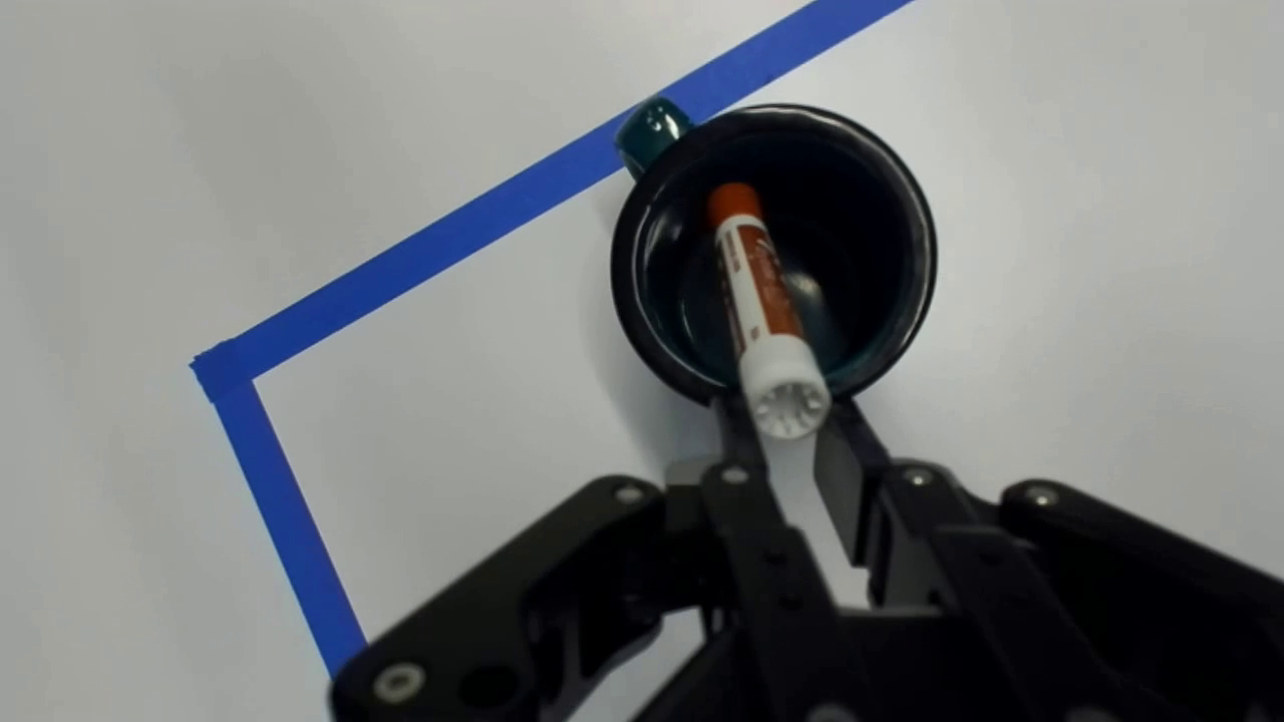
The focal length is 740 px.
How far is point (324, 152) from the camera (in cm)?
36.6
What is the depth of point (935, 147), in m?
0.318
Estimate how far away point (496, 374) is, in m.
0.342
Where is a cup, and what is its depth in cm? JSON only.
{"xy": [845, 204], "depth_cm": 26.3}
